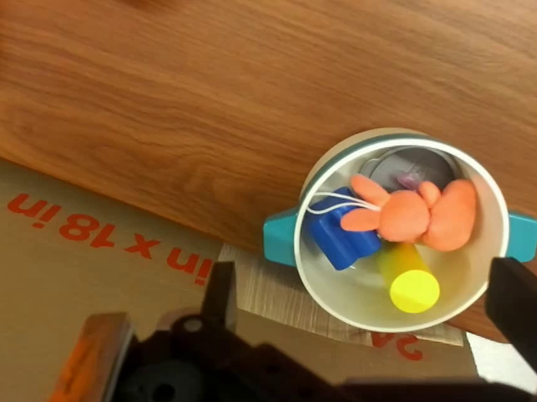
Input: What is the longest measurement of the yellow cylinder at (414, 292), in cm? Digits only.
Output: 5
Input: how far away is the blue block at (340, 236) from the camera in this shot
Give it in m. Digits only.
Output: 0.30
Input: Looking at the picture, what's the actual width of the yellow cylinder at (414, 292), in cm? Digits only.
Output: 3
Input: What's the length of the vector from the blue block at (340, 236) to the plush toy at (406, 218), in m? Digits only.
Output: 0.04
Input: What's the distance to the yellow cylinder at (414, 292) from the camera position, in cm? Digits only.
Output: 28
